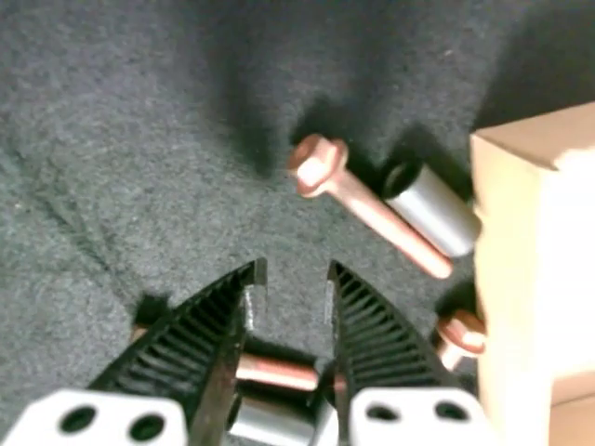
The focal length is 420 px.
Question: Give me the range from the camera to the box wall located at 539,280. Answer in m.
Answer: Around 0.122 m.

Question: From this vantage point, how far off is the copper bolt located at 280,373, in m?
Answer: 0.170 m, roughly.

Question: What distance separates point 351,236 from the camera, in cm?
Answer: It's about 15.7 cm away.

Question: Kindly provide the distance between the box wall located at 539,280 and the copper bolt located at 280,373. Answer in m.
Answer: Roughly 0.101 m in a straight line.

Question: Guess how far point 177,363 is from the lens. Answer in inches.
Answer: 3.5 in or so.

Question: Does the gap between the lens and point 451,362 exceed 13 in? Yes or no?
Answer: No.

